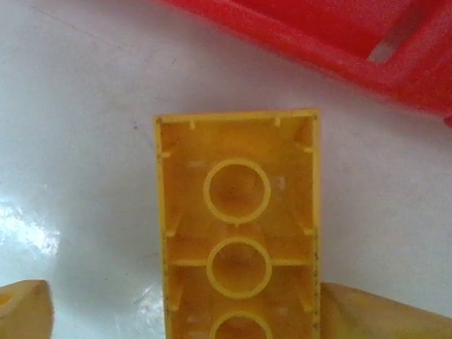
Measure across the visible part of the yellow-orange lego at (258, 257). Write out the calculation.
Actual span ≈ 3.0 cm
Edge pixels: (164, 261), (317, 256)
Span in pixels = √((317 − 164)² + (261 − 256)²) = 153 px
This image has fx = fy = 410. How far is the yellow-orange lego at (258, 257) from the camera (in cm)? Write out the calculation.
Depth = focal length × actual span / span in pixels = 410 × 3.0 / 153 = 8.0 cm
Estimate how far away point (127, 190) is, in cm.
10.5
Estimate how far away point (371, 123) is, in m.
0.096
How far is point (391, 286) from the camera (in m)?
0.101
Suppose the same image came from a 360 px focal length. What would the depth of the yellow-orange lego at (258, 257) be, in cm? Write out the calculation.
Depth = focal length × actual span / span in pixels = 360 × 3.0 / 153 = 7.1 cm
